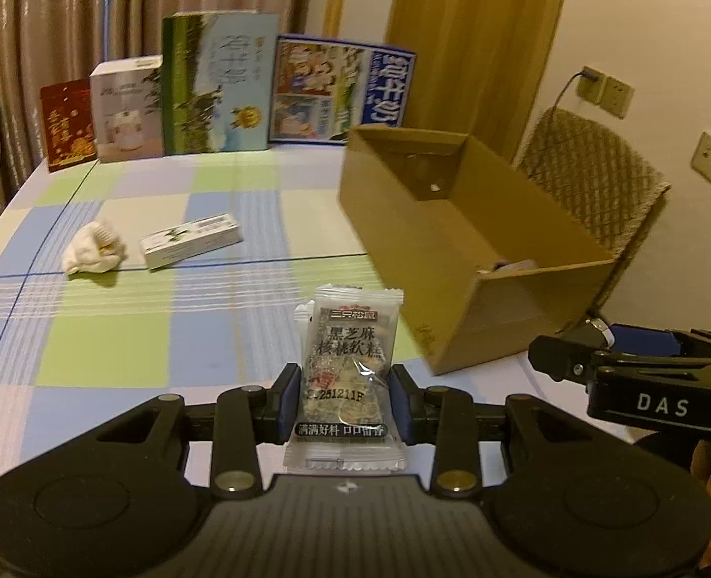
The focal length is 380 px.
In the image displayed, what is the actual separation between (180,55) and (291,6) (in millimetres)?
1001

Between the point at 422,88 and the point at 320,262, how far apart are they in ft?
1.967

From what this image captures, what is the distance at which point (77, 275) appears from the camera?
38.0 cm

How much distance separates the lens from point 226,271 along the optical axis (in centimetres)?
43.6

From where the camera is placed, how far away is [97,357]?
310 millimetres

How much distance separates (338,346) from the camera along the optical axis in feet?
0.503

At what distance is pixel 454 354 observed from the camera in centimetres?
35.2

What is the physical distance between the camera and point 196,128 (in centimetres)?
60.9

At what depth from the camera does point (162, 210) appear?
1.651 ft

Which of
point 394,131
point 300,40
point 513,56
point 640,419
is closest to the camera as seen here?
point 640,419

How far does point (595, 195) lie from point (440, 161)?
454 millimetres

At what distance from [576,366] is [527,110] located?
1.054m

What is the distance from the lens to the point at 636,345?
0.198 metres

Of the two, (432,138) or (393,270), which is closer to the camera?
(393,270)

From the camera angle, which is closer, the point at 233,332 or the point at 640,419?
the point at 640,419

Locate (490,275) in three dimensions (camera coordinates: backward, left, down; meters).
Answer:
(-0.290, -0.108, -0.010)

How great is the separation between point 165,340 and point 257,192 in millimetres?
313

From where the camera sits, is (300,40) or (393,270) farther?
(300,40)

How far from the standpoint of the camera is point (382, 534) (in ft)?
0.161

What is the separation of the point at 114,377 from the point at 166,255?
169 mm

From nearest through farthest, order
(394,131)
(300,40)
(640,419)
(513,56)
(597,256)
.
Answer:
(640,419) → (597,256) → (394,131) → (300,40) → (513,56)

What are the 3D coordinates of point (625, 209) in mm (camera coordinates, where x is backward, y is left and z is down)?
(-668, -596, -171)

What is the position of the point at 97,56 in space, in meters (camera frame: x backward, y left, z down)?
(-1.013, 1.002, -0.902)
